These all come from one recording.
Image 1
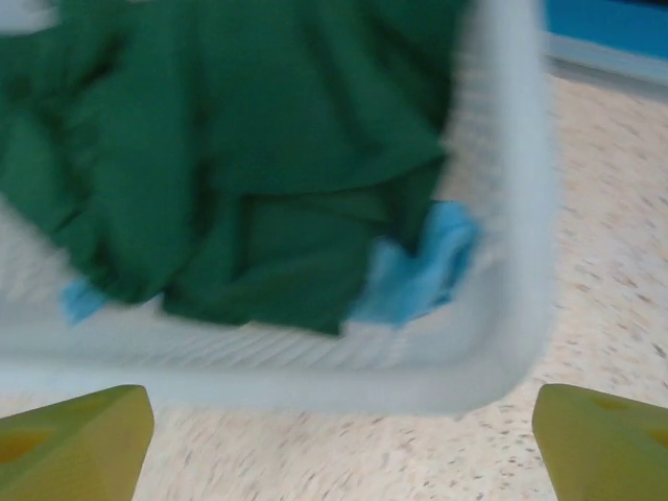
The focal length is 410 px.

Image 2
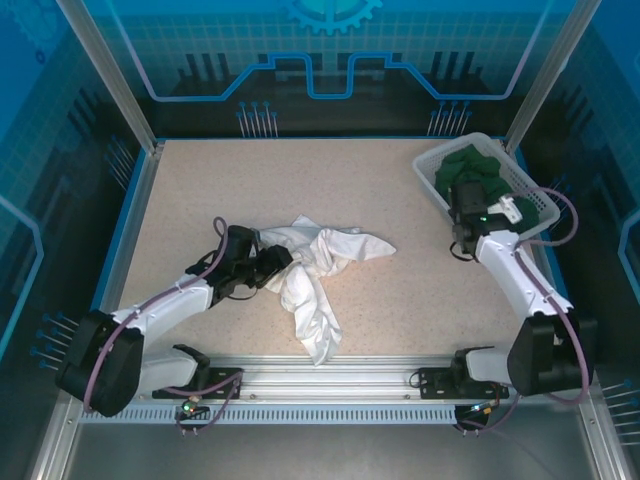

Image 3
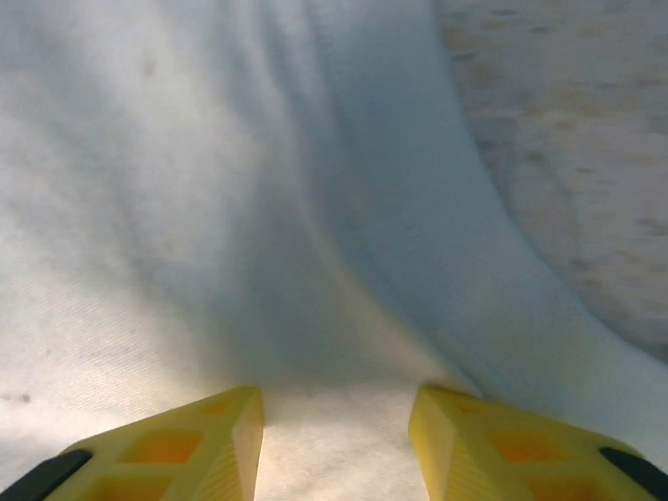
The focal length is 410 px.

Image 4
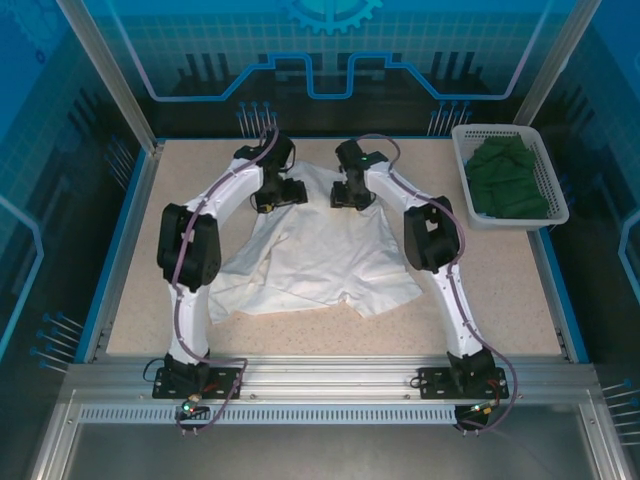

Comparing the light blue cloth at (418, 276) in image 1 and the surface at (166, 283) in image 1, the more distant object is the surface at (166, 283) in image 1.
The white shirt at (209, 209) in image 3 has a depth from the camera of 92 mm.
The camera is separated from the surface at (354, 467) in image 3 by 95 mm.
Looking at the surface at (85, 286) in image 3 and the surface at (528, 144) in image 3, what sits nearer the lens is the surface at (528, 144) in image 3.
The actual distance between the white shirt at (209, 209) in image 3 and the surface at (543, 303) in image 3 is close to 73 mm.
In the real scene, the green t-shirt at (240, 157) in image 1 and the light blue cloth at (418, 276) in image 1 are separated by 107 mm, point to point.
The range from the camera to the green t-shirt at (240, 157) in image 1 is 208 mm.
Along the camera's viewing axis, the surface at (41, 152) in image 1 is 253 mm out.
